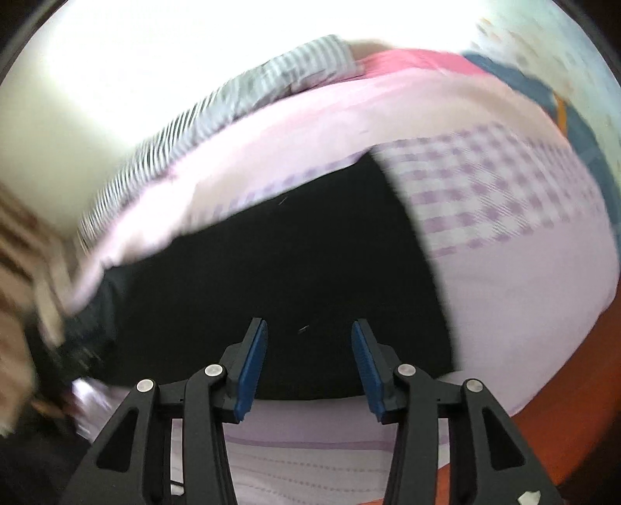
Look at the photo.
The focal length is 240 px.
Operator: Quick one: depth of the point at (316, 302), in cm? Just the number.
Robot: 16.0
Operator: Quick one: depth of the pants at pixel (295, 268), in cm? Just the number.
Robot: 18.0
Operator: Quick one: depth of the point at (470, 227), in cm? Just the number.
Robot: 14.5
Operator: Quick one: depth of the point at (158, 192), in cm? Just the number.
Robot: 41.2
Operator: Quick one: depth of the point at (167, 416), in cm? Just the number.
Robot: 5.9
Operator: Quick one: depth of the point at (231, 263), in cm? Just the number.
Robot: 21.0
